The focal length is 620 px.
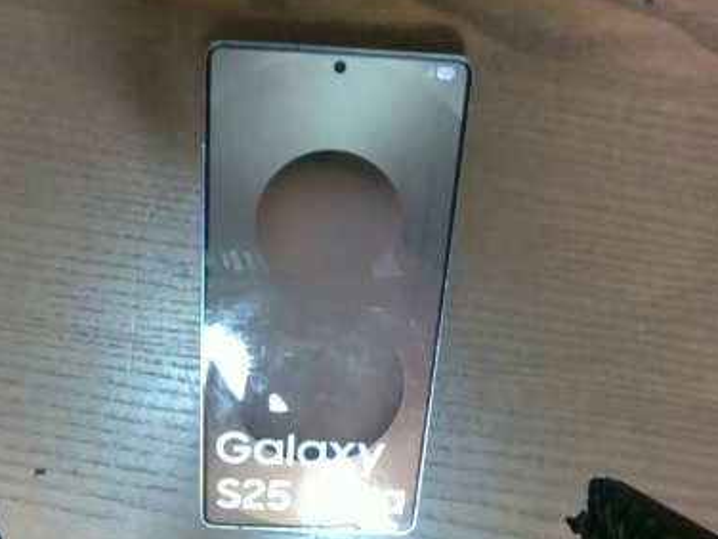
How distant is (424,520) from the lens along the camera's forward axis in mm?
237

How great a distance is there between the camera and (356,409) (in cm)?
21.0

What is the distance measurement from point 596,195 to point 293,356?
112 mm

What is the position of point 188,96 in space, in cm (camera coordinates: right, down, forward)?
(-5.1, -5.2, 18.4)

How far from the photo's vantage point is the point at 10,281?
0.190 metres

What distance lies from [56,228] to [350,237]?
0.304ft

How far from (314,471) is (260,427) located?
2.5cm

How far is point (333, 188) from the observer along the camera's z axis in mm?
192

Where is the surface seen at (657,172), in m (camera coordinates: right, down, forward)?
(0.097, -0.031, 0.212)

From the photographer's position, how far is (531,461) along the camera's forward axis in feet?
0.774

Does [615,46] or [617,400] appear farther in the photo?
[617,400]

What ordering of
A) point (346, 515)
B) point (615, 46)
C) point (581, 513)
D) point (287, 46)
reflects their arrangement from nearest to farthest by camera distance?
point (287, 46), point (615, 46), point (346, 515), point (581, 513)

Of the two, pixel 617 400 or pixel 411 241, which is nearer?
pixel 411 241

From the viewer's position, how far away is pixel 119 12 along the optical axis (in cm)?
17.5

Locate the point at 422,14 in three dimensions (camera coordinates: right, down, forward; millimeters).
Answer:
(18, -75, 188)

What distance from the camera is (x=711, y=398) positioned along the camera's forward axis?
0.783 ft

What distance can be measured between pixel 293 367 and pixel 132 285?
0.193ft

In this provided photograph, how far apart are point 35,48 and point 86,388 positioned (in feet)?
0.357

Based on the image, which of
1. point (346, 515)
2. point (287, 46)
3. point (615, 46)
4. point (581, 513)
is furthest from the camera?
point (581, 513)

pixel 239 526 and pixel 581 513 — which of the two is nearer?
pixel 239 526

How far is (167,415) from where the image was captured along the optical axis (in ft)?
0.690

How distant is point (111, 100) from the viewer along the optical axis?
181mm

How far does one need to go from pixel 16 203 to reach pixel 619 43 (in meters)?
0.192
